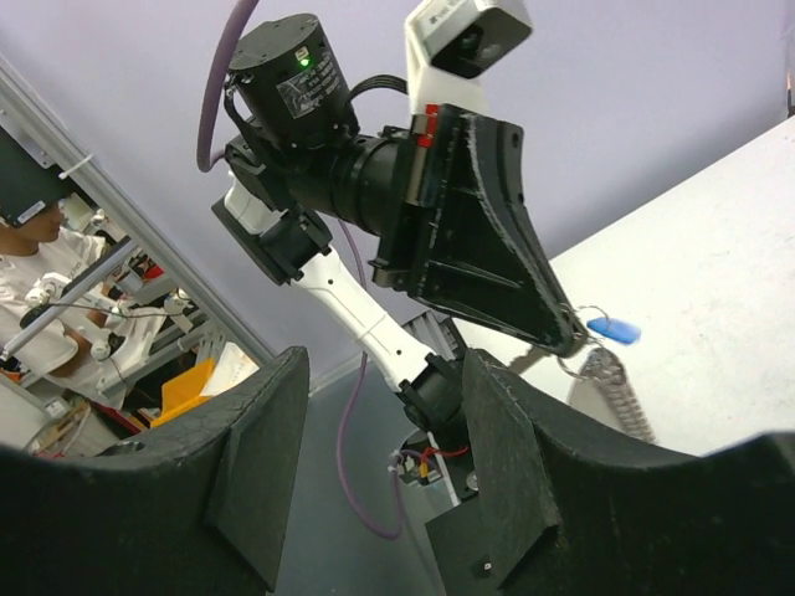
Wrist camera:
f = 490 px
hmm, the blue key... left of my hand or right? Return JSON. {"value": "right"}
Along the tool's pointing axis, how far past the tip is the blue key? Use inches. Return JSON. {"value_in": 2.1}
